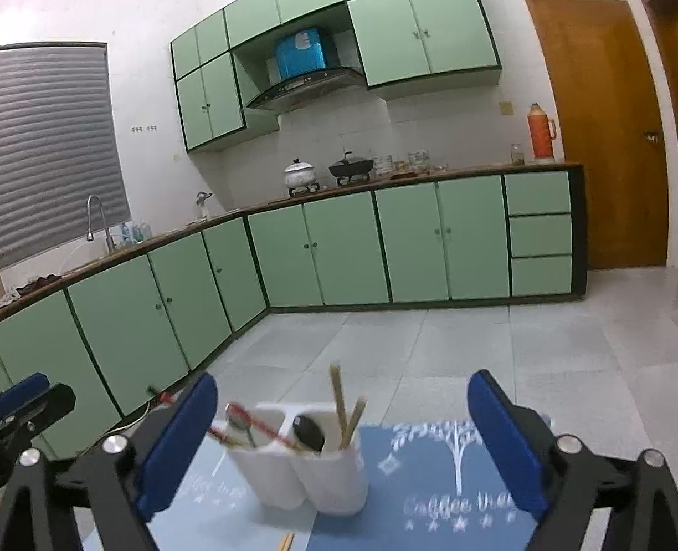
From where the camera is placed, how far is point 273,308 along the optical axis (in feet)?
8.184

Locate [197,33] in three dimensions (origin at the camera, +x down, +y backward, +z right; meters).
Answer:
(-1.930, -2.020, -1.128)

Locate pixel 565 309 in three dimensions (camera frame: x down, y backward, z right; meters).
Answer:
(0.179, -1.590, 1.264)

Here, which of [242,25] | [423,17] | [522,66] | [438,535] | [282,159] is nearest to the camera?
[438,535]

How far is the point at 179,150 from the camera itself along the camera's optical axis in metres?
2.384

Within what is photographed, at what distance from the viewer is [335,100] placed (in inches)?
90.28

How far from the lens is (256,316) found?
2.378m

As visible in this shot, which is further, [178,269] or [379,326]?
[379,326]

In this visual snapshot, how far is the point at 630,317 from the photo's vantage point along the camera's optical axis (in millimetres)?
1302

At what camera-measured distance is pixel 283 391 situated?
1.490m

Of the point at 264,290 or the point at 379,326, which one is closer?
the point at 379,326

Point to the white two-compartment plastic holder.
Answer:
(309, 475)

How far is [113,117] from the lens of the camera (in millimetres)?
1803

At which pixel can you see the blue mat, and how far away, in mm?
(414,547), 265 mm

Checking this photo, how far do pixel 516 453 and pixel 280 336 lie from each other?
207.1 centimetres

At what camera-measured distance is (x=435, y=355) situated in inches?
60.06

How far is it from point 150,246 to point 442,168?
187.0cm

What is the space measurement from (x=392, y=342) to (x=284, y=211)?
3.548 ft

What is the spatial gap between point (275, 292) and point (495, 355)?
1.575m
